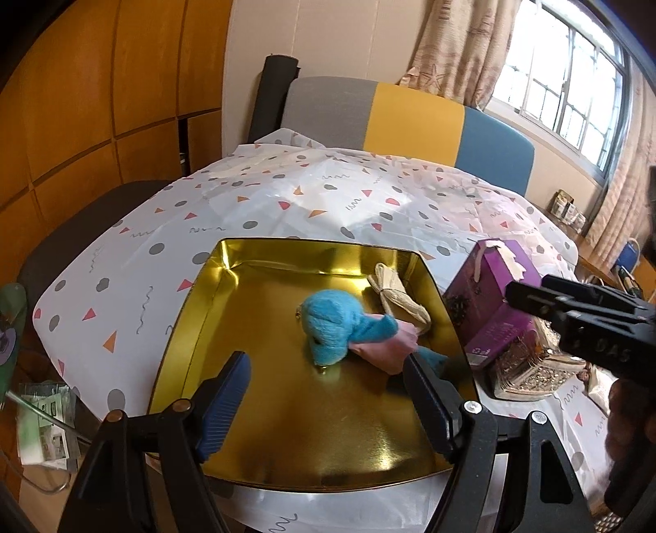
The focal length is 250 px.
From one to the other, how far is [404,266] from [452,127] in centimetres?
84.8

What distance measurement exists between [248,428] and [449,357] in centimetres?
21.3

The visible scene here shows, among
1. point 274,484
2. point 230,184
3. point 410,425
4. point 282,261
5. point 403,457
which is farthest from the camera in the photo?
point 230,184

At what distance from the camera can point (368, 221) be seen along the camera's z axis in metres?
0.493

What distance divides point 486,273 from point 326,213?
1.045 ft

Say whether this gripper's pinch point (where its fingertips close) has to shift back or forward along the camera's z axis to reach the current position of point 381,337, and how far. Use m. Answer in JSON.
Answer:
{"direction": "forward", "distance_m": 0.082}

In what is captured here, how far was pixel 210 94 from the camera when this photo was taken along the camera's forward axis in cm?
97.8

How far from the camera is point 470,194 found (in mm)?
706

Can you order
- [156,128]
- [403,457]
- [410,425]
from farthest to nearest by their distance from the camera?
[156,128] > [410,425] > [403,457]

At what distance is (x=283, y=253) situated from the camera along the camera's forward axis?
13.51 inches

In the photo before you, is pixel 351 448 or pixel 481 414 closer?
pixel 481 414

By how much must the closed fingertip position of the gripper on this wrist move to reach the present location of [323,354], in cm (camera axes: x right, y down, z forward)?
(-0.3, 2.8, 9.8)

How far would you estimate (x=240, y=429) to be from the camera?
0.195 m

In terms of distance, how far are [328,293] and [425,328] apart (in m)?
0.140

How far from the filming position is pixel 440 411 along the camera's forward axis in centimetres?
7.3

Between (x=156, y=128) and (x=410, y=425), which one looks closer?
(x=410, y=425)

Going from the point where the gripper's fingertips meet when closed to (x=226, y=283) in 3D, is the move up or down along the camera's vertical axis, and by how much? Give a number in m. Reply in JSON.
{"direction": "up", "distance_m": 0.039}

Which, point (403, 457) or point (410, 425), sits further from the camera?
point (410, 425)

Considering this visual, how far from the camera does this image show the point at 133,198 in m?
0.533

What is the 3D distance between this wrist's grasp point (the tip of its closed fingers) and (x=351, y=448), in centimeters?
13.0

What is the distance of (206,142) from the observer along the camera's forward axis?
3.700 feet

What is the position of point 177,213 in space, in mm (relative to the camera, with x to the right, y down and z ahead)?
(-320, -158, 458)

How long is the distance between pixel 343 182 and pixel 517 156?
2.848 ft

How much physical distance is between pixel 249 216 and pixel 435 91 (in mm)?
1079

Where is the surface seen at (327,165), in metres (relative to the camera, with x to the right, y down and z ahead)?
(0.004, -0.318, 0.609)

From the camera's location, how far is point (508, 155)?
29.85 inches

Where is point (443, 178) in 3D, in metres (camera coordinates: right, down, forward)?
(0.426, -0.396, 0.790)
